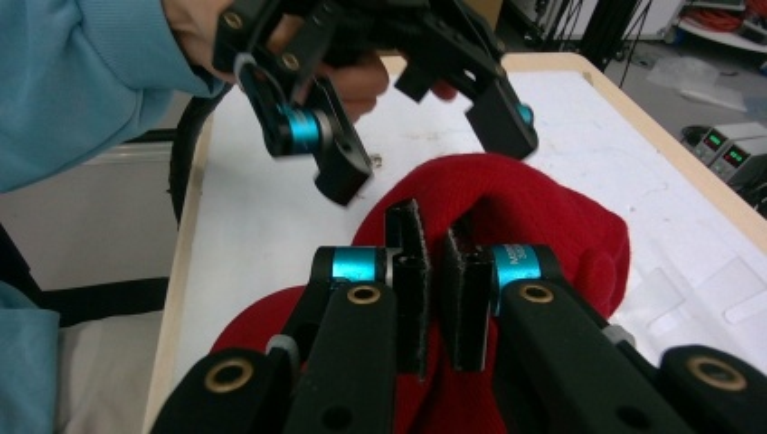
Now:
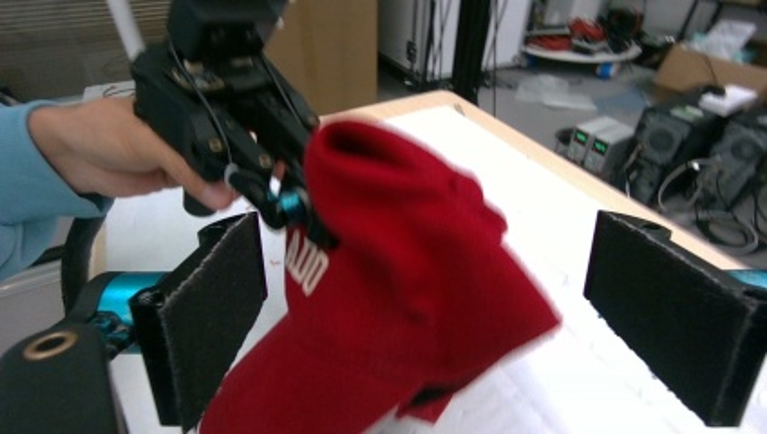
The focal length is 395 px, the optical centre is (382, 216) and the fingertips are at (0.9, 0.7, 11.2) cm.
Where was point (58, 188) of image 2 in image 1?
[177, 59]
